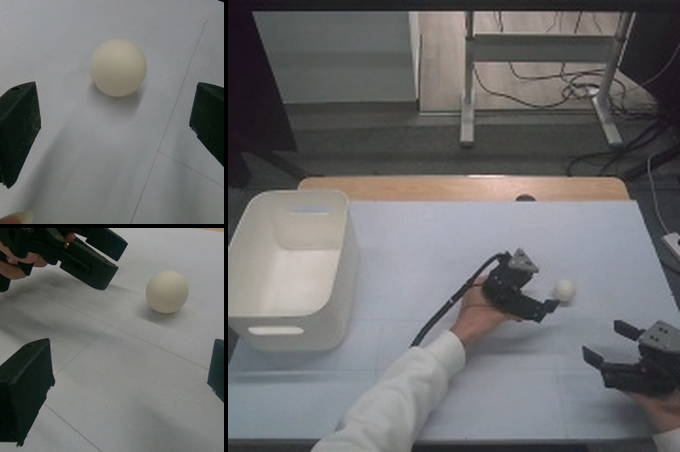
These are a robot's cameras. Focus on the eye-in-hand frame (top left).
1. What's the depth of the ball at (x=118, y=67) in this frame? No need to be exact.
13 cm
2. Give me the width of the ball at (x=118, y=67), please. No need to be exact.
4 cm
